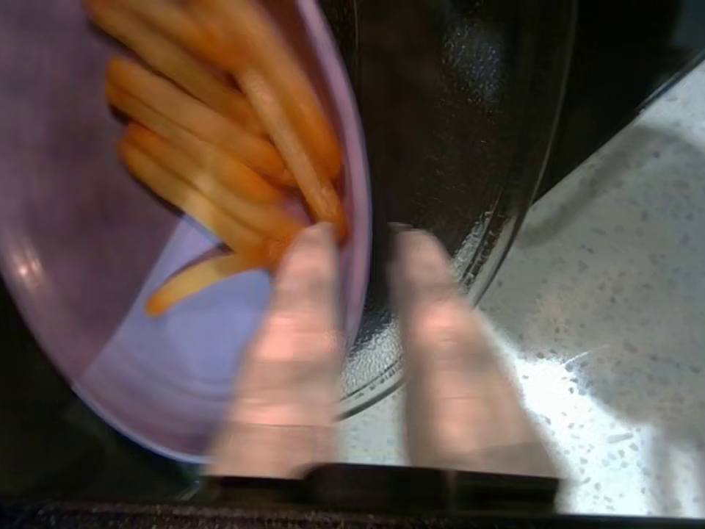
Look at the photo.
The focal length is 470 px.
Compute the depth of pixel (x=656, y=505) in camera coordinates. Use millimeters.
182 mm
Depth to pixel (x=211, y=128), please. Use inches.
6 in
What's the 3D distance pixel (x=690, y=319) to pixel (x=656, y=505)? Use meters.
0.07 m
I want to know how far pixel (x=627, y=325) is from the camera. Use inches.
7 in
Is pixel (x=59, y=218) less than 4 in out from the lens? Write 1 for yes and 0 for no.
0
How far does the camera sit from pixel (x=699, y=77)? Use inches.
6 in
